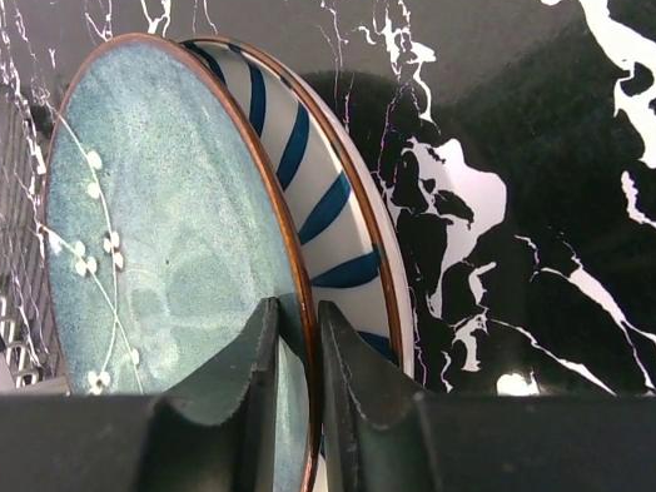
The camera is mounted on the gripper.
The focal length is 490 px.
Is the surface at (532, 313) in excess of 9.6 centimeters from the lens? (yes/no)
Yes.
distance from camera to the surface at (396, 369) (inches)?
3.6 inches.
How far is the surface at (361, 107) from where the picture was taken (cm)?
17.3 centimeters.
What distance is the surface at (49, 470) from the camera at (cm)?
3.0 centimeters.
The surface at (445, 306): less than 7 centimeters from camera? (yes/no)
No.
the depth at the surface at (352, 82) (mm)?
175 millimeters.
